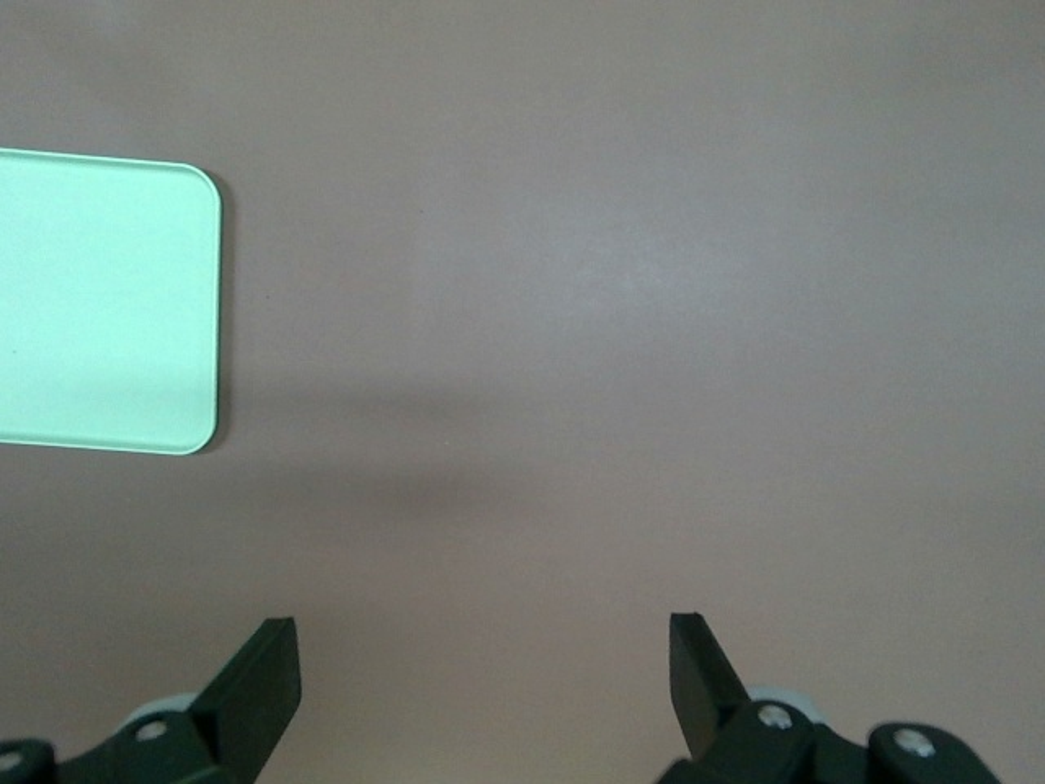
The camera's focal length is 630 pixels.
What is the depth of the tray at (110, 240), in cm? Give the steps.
Real size ≈ 26.5 cm
Opposite edges: (110, 159), (110, 448)
Size in pixels = 448 - 159 = 289 px
Depth = focal length · real size / size in pixels = 630 · 26.5 / 289 = 57.8 cm
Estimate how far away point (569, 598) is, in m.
0.62
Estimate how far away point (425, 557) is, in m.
0.61
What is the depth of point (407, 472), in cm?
60.2
